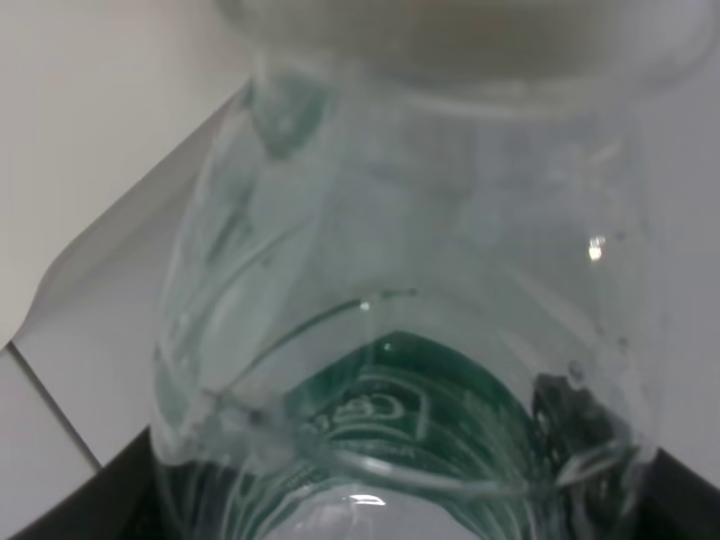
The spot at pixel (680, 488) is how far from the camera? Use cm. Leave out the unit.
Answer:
8.7
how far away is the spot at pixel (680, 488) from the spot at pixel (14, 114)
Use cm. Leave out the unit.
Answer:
18.6
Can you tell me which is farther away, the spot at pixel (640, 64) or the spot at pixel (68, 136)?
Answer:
spot at pixel (640, 64)
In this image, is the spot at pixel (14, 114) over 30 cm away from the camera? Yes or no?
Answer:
No
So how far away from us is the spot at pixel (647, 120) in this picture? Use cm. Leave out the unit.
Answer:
28.2
